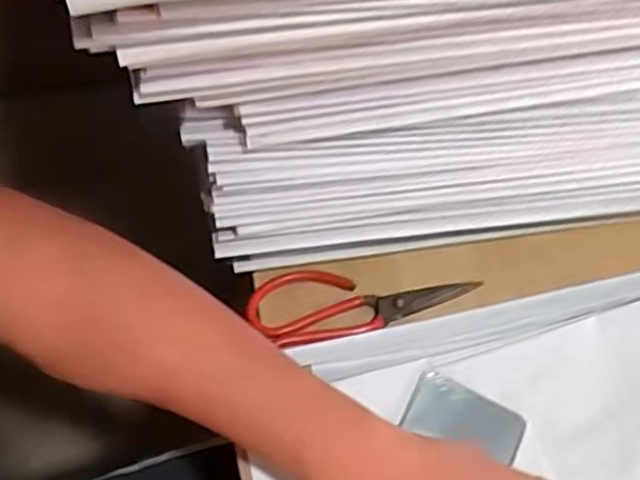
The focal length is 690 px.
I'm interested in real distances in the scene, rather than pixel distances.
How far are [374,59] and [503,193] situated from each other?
0.510 feet

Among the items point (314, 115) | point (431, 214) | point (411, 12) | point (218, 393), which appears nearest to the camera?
point (218, 393)

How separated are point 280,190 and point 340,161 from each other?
4.5 cm

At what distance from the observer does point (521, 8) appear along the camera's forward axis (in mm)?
403

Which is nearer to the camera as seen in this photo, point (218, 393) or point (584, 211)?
point (218, 393)

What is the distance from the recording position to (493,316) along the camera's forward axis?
48.7 cm

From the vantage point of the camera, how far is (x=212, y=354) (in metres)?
0.33

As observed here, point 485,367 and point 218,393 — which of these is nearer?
point 218,393

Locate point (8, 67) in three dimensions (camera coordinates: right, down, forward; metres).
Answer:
(-0.650, -0.355, 1.506)

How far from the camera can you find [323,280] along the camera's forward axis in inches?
20.89

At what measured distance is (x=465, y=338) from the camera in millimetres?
470

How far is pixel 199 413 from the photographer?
34.6cm

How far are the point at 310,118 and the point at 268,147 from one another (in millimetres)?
33

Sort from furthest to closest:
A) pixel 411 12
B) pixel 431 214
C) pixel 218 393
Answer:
pixel 431 214 > pixel 411 12 > pixel 218 393

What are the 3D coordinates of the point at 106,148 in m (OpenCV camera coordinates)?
(-0.463, -0.194, 1.543)

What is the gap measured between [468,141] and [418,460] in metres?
0.23

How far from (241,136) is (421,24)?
13.1 centimetres

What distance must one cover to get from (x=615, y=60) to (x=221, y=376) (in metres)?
0.34

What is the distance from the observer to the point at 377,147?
0.47 meters

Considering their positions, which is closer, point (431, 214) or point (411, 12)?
point (411, 12)

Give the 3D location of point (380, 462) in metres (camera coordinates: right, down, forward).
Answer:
(0.032, 0.116, 0.349)

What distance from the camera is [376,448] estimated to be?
351 mm

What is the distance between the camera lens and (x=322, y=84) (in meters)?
0.43
